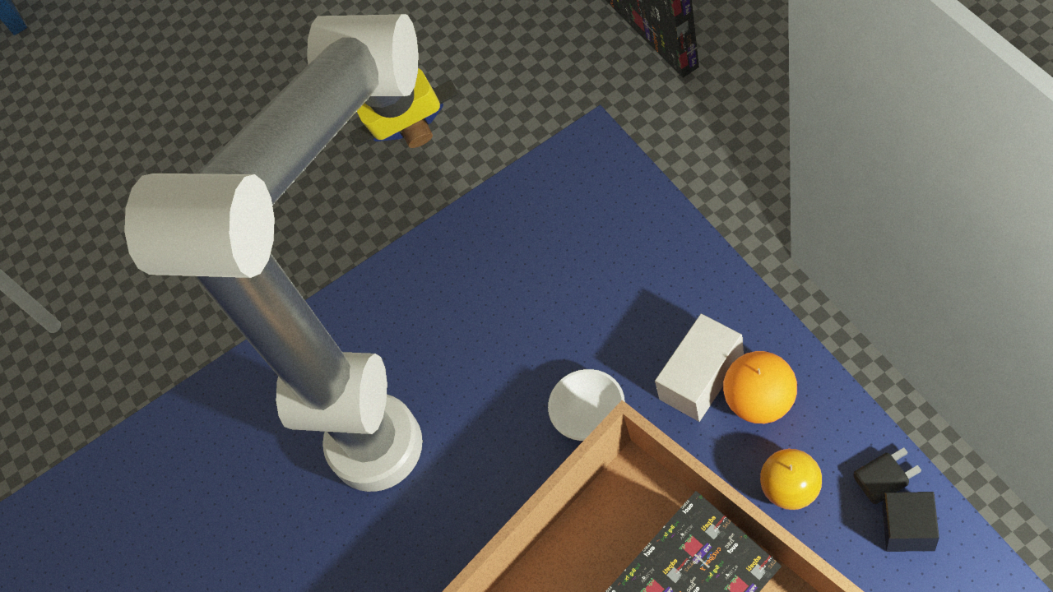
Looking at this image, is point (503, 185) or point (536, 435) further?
point (503, 185)

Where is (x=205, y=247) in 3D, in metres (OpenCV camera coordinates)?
(-0.238, -0.036, 0.937)

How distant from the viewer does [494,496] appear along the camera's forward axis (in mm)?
1330

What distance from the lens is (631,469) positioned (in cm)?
131.3

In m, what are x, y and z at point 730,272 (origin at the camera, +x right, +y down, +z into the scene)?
(0.227, -0.026, 1.402)

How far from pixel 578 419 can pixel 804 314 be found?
0.927 metres

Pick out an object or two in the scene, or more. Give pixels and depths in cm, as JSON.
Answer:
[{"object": "cylinder", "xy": [417, 134], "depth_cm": 145.5}, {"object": "box", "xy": [698, 367], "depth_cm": 130.0}]

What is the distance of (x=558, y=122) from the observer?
96.72 inches

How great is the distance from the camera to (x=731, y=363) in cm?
132.6

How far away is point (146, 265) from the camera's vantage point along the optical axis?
3.156 ft

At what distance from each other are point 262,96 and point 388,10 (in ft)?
1.061

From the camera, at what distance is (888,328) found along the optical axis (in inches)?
79.15

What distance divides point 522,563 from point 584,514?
81 mm

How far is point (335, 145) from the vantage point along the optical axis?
253.3cm

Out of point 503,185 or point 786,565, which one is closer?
point 786,565

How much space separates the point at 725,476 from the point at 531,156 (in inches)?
18.39

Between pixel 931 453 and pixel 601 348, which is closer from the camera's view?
pixel 601 348

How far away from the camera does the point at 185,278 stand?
2.449 m
